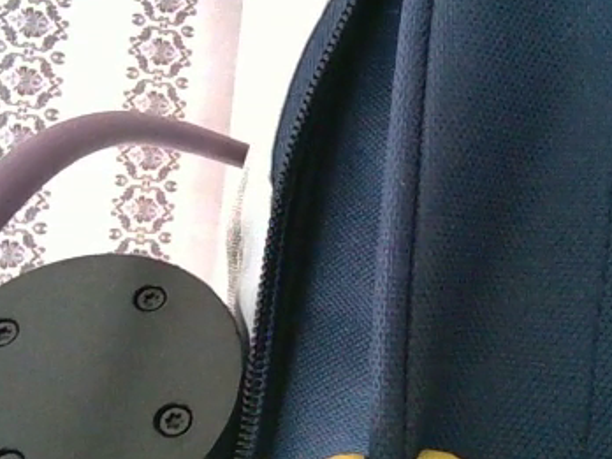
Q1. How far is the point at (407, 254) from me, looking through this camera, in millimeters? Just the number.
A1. 97

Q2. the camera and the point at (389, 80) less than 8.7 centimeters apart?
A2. no

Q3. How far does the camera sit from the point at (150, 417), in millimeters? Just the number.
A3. 121

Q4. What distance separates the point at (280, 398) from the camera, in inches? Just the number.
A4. 4.8

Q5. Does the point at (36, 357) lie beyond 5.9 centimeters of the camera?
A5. yes

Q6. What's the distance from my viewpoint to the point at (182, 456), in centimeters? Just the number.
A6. 11.7

